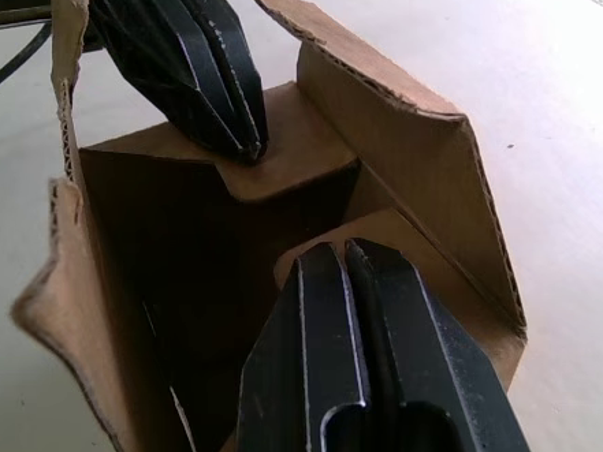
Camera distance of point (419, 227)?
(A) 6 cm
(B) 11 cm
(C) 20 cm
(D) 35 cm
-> (B)
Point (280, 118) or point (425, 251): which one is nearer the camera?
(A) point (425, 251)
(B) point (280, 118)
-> (A)
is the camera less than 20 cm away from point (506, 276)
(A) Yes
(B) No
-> (A)
